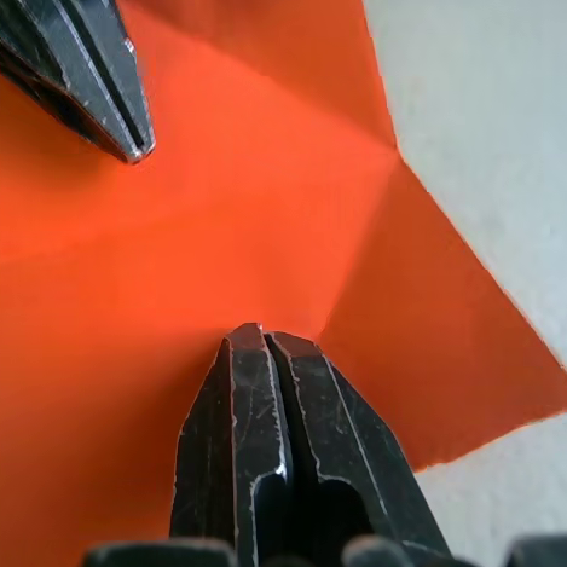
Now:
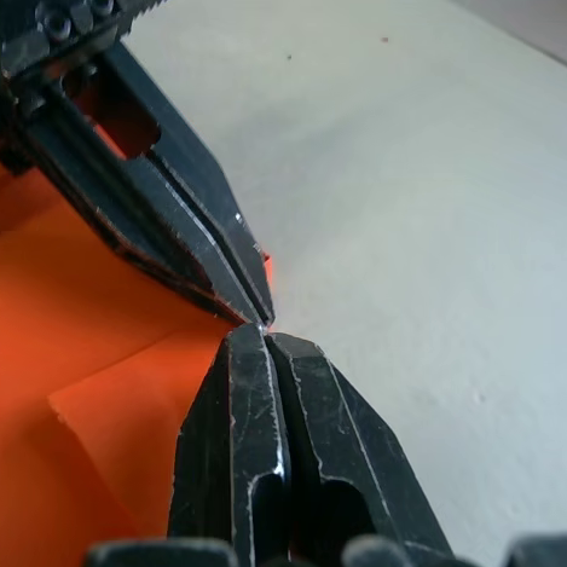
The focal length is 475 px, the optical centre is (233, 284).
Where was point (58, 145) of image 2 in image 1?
out of view
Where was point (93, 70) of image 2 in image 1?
out of view
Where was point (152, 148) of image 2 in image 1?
out of view
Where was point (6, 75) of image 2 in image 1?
moved
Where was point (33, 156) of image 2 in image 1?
out of view
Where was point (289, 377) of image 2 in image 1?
on the gripper
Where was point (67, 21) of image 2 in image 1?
out of view
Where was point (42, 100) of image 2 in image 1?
out of view
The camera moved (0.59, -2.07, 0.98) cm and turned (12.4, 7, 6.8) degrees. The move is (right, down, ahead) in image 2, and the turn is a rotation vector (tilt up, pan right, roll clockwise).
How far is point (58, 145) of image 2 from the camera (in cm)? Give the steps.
Same point in image 1: out of view, so can't triangulate
Depth ~ 10.5 cm
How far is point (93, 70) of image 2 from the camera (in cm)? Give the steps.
Same point in image 1: out of view, so can't triangulate
Depth ~ 11.0 cm
